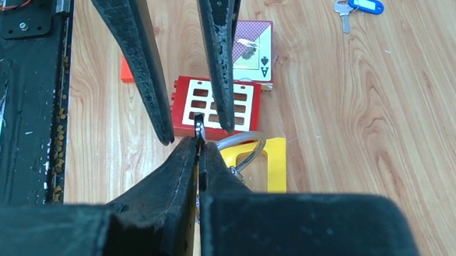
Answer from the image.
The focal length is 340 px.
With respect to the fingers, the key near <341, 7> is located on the right.
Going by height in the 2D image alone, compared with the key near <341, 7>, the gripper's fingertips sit lower.
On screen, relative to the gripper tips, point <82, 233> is lower.
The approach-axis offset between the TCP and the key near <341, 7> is 310 mm.
